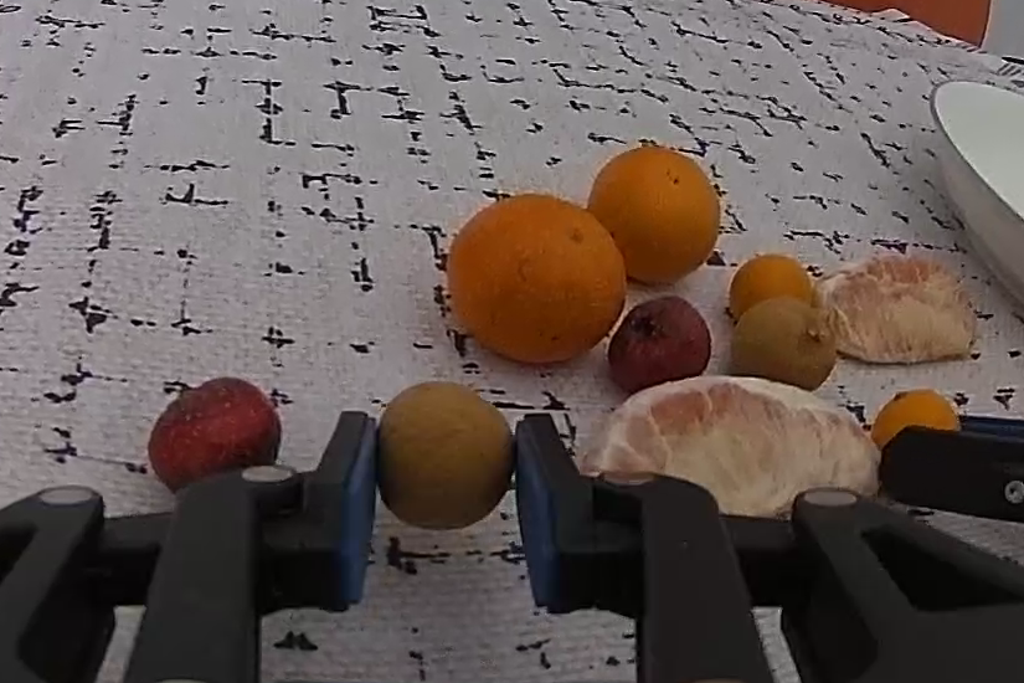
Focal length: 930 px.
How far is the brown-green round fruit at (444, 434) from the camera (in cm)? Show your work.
True size ≈ 2.3 cm
Endpoints: (444, 381), (444, 529)
Size in pixels = 529 - 381 = 148 px
Depth = focal length · true size / size in pixels = 930 · 2.3 / 148 = 14.5 cm
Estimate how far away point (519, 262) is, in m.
0.208
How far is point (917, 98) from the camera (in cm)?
45.4
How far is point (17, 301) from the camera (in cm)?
19.6
